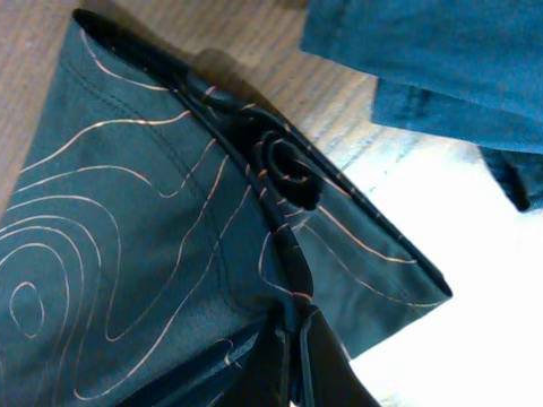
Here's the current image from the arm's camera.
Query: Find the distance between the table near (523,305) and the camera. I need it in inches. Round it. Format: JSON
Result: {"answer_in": 7}
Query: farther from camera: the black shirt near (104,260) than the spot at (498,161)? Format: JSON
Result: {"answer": true}
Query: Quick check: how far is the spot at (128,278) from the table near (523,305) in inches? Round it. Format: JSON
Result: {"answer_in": 8}
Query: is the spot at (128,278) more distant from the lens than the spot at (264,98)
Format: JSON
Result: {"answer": true}
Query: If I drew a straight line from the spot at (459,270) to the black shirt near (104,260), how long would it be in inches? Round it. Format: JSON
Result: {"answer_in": 7}
